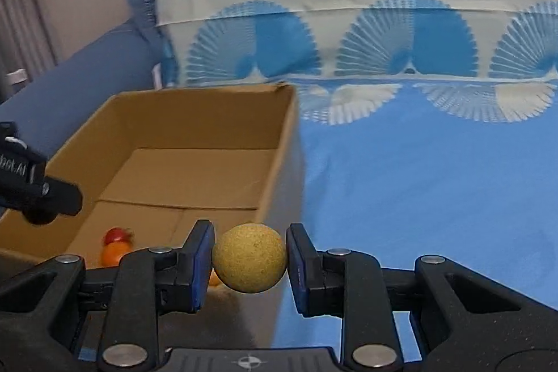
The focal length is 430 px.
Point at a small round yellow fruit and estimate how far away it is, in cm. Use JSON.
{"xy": [249, 253], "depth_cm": 12.6}
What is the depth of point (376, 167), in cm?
57.4
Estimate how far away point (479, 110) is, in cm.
63.0
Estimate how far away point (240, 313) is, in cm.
29.8
